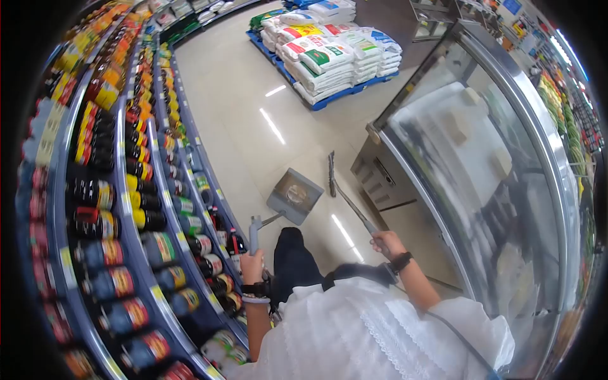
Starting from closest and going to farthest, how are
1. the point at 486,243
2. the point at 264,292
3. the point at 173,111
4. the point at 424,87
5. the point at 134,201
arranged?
1. the point at 264,292
2. the point at 134,201
3. the point at 486,243
4. the point at 424,87
5. the point at 173,111

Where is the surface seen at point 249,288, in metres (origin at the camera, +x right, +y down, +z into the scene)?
(-0.150, 0.218, 0.405)

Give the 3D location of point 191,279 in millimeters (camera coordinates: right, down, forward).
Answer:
(-509, 346, 640)

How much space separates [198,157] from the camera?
1309 millimetres

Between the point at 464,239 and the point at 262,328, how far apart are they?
0.787m

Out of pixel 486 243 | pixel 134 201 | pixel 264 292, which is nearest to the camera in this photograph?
pixel 264 292

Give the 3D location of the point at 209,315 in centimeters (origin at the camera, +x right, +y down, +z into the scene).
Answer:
(-42.8, 48.8, 60.4)

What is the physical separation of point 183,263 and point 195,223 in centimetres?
31.1

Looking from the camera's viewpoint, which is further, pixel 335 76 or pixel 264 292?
pixel 335 76

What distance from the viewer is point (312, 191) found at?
1250mm

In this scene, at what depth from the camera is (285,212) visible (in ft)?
3.802

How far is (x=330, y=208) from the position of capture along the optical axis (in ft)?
4.796

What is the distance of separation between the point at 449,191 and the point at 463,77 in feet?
2.411

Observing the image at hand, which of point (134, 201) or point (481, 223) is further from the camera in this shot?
point (481, 223)

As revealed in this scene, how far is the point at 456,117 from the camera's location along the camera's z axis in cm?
54.9

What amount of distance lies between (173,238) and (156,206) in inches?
6.44

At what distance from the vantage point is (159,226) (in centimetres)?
62.3

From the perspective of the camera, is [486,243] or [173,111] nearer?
[486,243]

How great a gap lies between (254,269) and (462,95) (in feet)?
3.526

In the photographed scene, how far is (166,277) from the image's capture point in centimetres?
51.1

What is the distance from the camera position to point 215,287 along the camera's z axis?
0.758 metres

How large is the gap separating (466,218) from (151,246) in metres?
1.236

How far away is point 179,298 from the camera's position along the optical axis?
1.699ft
